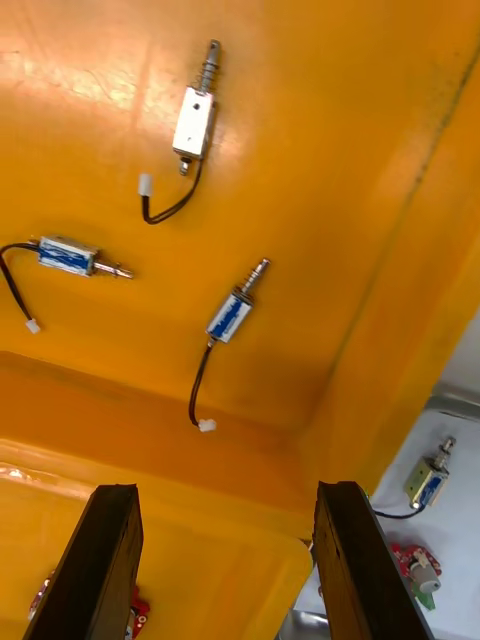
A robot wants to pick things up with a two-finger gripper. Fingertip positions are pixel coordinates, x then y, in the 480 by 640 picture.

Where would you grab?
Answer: [[134, 134], [189, 253]]

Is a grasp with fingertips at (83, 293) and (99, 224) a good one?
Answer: Yes

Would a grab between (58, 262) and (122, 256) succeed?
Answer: No

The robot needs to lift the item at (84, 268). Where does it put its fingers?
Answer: [[84, 289], [96, 227]]

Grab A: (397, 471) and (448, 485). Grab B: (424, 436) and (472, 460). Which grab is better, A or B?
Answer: A

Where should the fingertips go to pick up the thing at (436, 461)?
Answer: [[402, 465], [451, 480]]

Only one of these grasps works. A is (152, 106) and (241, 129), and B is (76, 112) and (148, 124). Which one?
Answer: A

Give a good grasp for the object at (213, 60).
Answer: [[163, 102], [234, 123]]

